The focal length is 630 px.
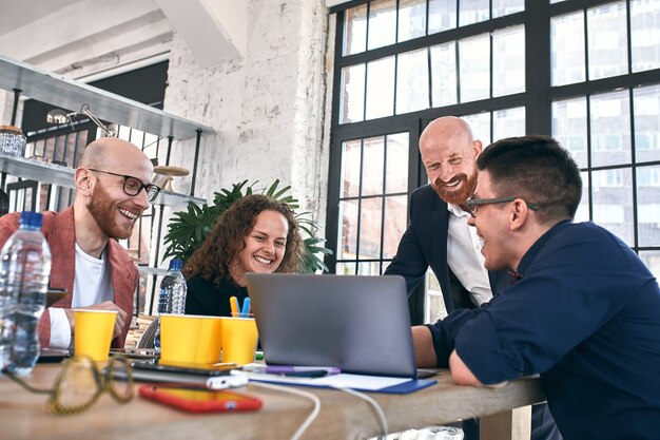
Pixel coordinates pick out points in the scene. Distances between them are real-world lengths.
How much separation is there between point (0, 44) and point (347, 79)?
4.67 m

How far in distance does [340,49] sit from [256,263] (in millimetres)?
2745

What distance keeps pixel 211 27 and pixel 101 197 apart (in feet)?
9.71

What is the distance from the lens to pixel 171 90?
525 centimetres

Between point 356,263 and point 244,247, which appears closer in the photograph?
point 244,247

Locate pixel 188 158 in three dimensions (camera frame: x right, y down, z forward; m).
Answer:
(-1.13, -0.49, 5.00)

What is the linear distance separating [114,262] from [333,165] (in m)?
2.62

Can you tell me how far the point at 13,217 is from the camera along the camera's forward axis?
1.74 meters

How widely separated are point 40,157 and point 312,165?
5.83 ft

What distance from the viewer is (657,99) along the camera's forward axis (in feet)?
10.4

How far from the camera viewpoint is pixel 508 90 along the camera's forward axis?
3.67m

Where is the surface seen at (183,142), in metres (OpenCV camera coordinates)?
(-1.18, -0.62, 5.06)

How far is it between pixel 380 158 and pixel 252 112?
1034 mm

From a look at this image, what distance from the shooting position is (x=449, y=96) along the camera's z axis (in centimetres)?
393

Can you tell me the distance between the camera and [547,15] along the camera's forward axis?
11.7ft

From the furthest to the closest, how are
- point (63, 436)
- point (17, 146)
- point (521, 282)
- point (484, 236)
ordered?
point (17, 146)
point (484, 236)
point (521, 282)
point (63, 436)

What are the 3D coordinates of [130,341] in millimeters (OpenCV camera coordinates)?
(-1418, 861, 4465)

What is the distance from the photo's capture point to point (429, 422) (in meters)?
0.80

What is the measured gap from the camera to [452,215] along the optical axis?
2.41 meters

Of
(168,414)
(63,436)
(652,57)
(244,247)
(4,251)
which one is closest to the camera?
(63,436)

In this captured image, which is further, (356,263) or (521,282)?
(356,263)

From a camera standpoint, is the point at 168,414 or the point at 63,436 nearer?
the point at 63,436

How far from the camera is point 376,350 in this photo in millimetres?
1003
